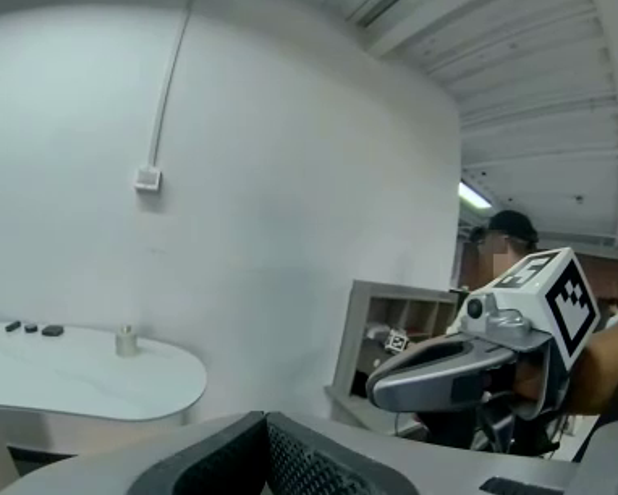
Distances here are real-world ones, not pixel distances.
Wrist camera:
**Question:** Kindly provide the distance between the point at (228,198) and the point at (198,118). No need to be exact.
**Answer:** about 354 mm

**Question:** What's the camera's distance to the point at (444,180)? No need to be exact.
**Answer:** about 1729 mm

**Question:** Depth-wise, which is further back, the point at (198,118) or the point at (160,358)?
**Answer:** the point at (198,118)

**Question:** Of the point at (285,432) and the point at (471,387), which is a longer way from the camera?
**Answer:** the point at (471,387)

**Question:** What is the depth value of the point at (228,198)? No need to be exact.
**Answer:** about 964 mm

